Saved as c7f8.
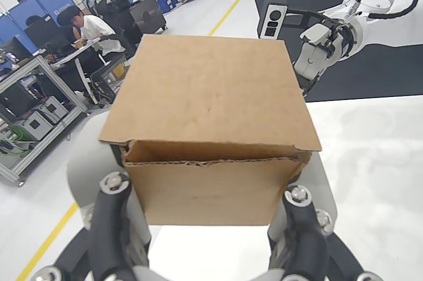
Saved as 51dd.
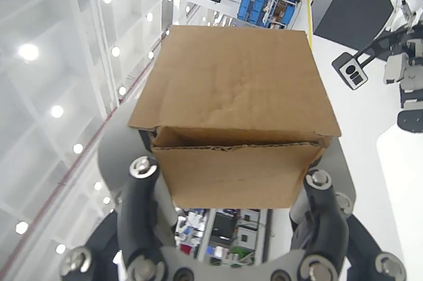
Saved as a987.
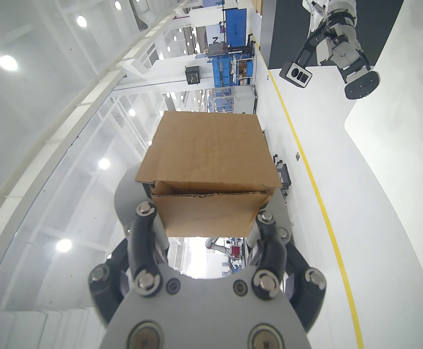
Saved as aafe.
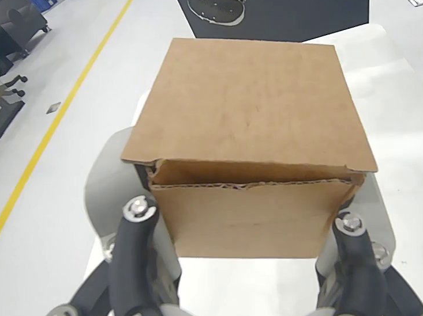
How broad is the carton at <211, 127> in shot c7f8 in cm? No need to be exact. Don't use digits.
Nine centimetres

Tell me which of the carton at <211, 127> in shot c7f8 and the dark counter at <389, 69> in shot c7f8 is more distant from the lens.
The dark counter

